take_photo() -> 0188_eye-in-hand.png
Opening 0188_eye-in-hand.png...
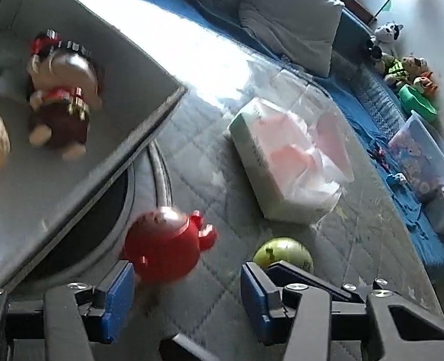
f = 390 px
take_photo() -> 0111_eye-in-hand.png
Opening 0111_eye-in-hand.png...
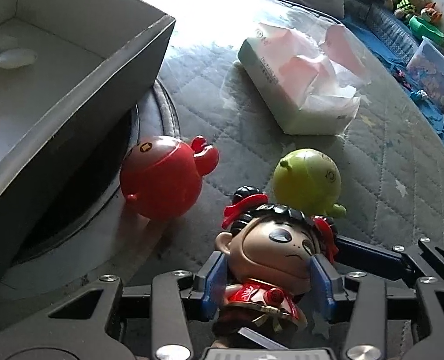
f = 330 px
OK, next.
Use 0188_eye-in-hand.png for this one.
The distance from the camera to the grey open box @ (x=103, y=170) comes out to 20 centimeters.
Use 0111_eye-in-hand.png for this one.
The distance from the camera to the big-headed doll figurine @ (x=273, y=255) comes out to 15 centimeters.
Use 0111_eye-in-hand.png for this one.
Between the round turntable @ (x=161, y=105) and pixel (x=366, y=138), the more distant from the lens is pixel (x=366, y=138).
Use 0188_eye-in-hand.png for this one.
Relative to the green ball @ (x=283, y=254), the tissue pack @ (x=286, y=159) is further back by 8 centimeters.
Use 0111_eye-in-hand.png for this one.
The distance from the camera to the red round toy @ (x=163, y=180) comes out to 17 centimeters.
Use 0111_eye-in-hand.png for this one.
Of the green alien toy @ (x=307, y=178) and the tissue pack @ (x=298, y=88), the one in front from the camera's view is the green alien toy.
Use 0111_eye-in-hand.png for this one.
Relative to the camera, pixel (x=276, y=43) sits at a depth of 30 centimeters.
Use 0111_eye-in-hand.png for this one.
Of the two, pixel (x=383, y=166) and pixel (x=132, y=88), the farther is pixel (x=383, y=166).
